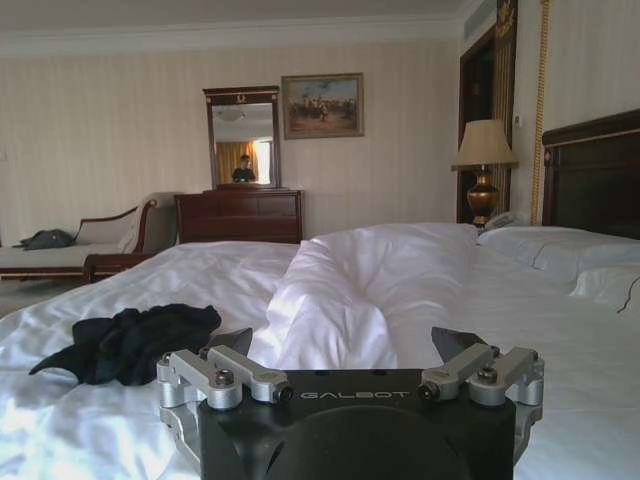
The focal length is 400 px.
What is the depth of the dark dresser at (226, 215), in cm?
362.6
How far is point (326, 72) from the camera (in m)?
3.805
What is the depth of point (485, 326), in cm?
97.1
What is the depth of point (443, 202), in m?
3.959
